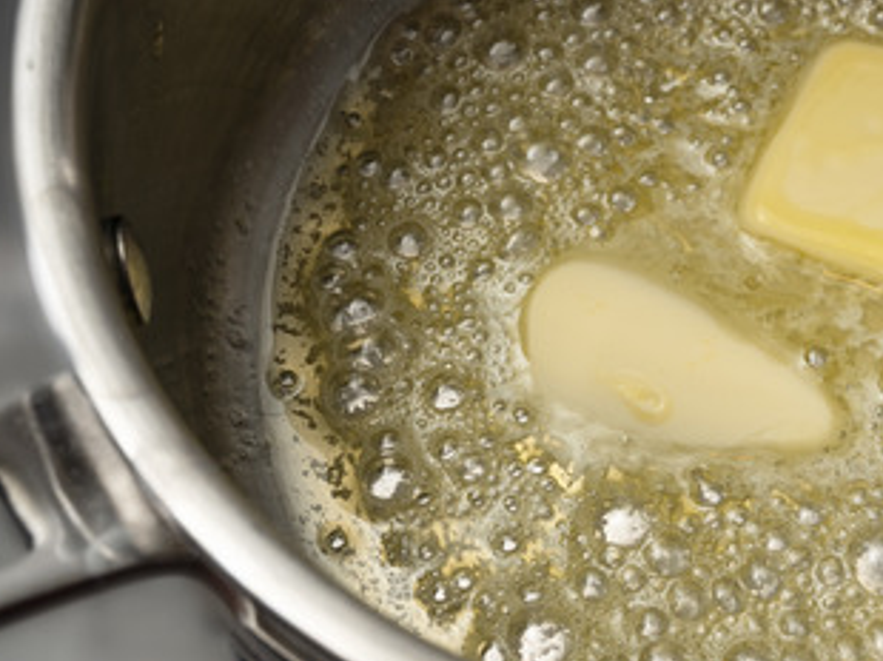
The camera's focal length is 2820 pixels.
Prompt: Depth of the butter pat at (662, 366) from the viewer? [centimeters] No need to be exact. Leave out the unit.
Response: 27

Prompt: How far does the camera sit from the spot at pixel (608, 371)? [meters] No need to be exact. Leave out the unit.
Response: 0.27

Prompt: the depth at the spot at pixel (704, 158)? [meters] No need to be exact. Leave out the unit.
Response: 0.29

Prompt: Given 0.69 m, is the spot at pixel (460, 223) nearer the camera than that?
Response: yes

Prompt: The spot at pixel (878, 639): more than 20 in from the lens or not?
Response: no

